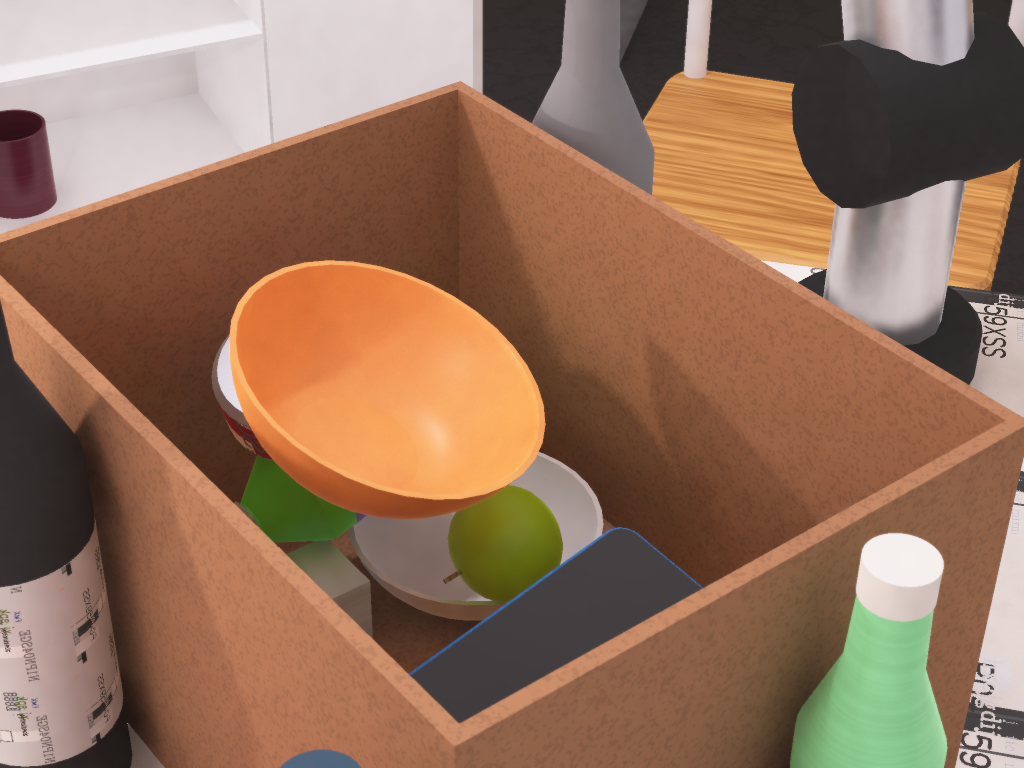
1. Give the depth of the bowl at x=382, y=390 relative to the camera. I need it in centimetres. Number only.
89.9
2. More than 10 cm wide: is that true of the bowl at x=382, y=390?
yes
